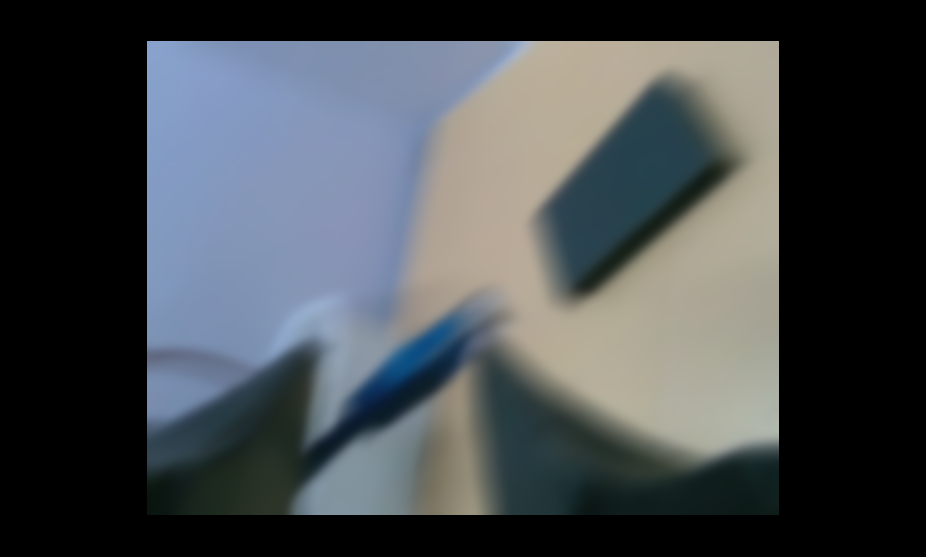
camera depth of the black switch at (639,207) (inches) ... 15.7
